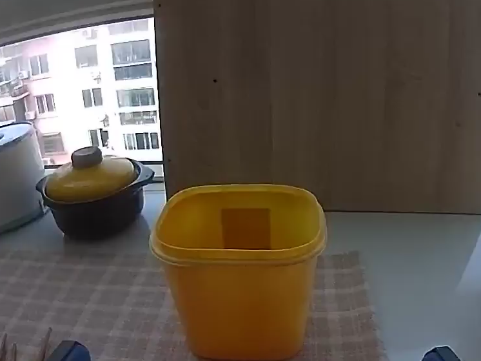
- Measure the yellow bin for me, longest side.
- About 6.8 inches.
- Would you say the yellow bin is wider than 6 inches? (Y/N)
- N.
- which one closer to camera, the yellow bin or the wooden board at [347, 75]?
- The yellow bin.
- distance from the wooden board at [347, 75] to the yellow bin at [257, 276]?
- About 14.7 inches.
